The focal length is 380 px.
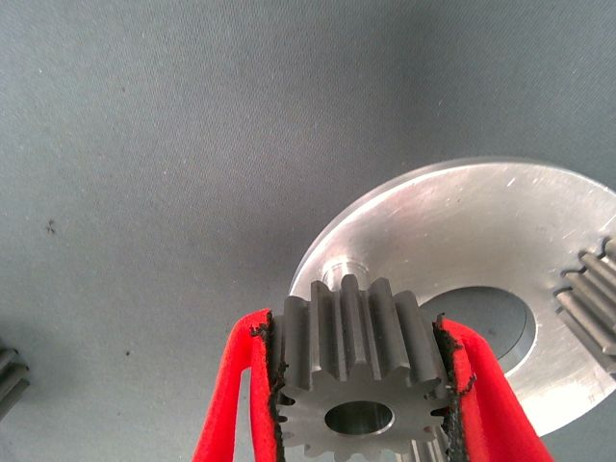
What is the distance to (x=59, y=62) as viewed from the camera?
0.106m

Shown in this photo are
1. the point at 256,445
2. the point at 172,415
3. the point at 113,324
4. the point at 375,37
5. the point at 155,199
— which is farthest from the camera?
the point at 172,415

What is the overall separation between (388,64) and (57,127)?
0.101 meters

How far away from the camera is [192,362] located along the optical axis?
0.516 feet

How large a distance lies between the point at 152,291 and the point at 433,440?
4.22 inches

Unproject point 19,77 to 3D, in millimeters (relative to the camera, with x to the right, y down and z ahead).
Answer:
(-86, -46, 108)

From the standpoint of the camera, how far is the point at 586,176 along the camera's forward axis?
120 mm

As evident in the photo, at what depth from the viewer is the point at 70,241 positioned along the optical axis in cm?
13.2

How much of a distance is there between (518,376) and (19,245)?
7.70 inches

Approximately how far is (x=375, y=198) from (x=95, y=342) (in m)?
0.127

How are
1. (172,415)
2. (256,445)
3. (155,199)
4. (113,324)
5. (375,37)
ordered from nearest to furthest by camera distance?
(256,445) < (375,37) < (155,199) < (113,324) < (172,415)

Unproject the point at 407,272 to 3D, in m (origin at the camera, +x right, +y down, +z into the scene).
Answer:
(0.032, 0.013, 0.129)

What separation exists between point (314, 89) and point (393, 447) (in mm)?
97

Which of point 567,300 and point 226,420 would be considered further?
point 567,300

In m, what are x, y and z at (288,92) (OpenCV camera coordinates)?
(-0.008, -0.042, 0.109)

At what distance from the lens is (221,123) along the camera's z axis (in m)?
0.113

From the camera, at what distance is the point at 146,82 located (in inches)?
4.26

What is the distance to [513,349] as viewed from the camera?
152mm

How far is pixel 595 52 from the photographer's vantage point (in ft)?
0.341

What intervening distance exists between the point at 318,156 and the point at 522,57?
0.064 meters

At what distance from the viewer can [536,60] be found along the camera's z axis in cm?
10.5

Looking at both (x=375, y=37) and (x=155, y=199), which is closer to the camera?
(x=375, y=37)

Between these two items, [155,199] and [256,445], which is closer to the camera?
[256,445]
